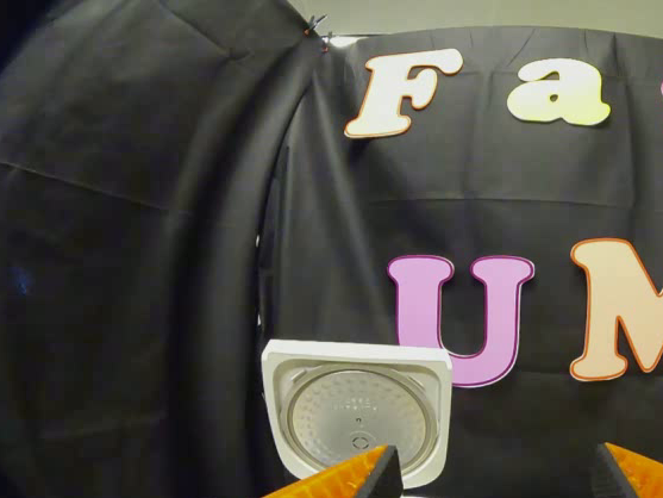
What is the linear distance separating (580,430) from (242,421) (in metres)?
0.72

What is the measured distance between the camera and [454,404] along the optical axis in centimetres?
69.8

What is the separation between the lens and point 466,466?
25.74 inches

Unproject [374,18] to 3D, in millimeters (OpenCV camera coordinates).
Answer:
(41, -909, 1125)

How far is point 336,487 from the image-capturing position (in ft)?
0.36

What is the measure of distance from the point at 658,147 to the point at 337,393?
861 millimetres

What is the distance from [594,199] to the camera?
637 mm

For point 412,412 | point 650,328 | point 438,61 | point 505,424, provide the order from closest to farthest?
point 412,412
point 650,328
point 505,424
point 438,61

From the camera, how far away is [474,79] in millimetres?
855

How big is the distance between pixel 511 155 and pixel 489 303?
37.7cm

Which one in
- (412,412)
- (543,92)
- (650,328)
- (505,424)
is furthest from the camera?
(543,92)

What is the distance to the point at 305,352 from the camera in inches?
17.25

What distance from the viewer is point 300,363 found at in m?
0.44

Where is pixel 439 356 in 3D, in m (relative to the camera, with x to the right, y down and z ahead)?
(0.122, 0.144, 0.417)

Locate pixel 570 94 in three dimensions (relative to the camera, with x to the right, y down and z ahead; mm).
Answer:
(523, -447, 717)

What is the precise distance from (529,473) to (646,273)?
548 millimetres

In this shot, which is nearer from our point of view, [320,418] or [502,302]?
[320,418]

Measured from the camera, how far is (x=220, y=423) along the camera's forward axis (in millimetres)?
721

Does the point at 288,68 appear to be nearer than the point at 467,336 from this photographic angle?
No

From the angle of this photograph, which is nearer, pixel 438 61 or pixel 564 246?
pixel 564 246

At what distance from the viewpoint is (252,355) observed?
32.99 inches

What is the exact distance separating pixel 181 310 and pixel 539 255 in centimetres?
72.6

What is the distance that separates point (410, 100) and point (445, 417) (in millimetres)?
847
